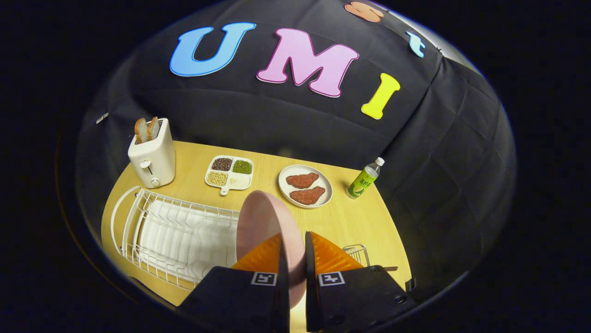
Checking: how far is the green bottle seen at column 364, row 179 from my camera right now? Answer: 50.3 centimeters
Estimate how far from the lens pixel column 387, row 253 is. Answer: 39.6 centimeters
Estimate, in the real 3D scene, the distance from pixel column 184, row 109 to the green bottle seen at column 364, row 179. Answer: 77.2 centimeters
